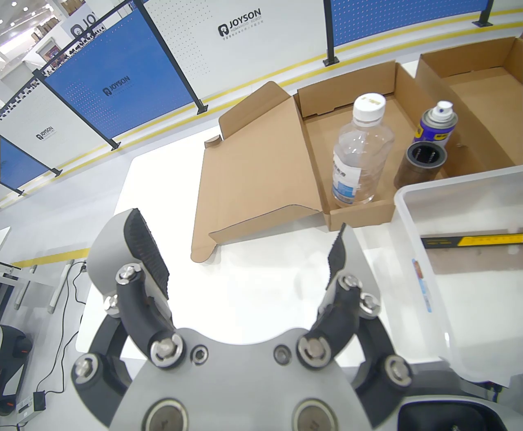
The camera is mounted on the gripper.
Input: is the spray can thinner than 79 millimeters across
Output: Yes
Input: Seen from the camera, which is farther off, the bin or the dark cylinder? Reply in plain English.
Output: It would be the dark cylinder.
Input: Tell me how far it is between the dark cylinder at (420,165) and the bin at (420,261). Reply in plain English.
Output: 144 millimeters
